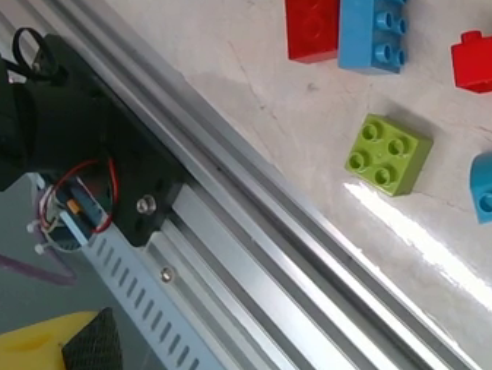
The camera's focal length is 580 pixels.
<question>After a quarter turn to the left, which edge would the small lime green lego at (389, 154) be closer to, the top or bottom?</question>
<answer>Top.</answer>
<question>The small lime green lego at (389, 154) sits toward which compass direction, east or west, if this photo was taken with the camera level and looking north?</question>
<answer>East.</answer>
